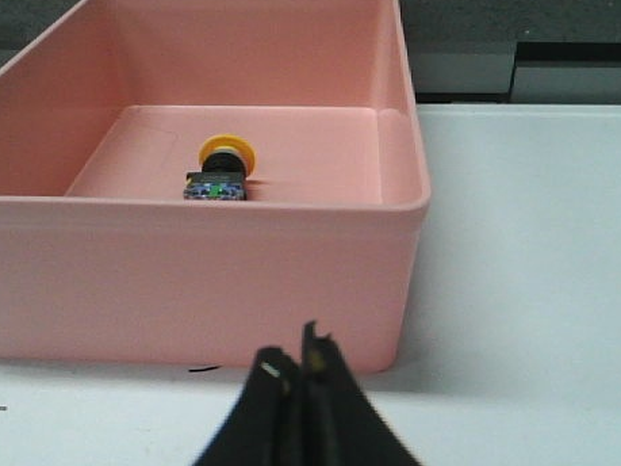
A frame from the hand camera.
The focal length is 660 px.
In this image, the depth of pixel 91,122 is roughly 51 centimeters.
In this image, the depth of pixel 52,337 is roughly 32 centimeters.
In this image, the depth of pixel 249,179 is roughly 47 centimeters.
In this image, the depth of pixel 344,312 is roughly 30 centimeters.
In this image, the depth of pixel 552,91 is roughly 59 centimeters.
